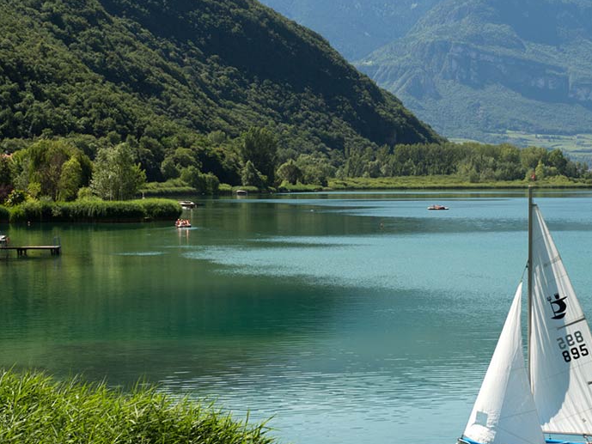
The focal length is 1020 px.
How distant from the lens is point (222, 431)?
1590cm

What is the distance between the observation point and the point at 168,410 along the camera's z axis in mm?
16320

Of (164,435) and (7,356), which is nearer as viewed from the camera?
(164,435)

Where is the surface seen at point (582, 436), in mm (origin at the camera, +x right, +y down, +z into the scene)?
(6950, 5220, 24366)

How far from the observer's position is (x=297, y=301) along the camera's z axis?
53.4 metres

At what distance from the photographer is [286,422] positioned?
2724cm

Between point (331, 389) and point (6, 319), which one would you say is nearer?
point (331, 389)

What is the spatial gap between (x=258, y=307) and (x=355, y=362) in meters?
15.5

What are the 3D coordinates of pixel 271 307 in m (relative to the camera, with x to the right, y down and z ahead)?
(-1.19, 4.29, 51.05)

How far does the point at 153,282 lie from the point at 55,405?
45604mm

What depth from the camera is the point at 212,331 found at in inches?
1710

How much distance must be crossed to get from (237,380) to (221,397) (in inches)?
111

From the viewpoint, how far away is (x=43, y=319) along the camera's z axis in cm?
4700

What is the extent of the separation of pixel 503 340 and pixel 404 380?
37.7 ft

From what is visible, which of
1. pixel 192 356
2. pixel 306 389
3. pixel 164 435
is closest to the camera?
pixel 164 435

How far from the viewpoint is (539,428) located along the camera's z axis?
21.8m

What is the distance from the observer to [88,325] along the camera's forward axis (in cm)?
4518

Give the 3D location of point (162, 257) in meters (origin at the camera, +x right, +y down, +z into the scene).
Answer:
(-10.28, 2.75, 79.75)

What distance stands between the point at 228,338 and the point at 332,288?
18.9 m

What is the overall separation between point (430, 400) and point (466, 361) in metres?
6.45

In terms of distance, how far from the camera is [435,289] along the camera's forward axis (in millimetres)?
59139

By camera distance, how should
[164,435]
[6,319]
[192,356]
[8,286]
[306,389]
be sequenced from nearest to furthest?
[164,435] → [306,389] → [192,356] → [6,319] → [8,286]

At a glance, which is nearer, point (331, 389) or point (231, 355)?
point (331, 389)
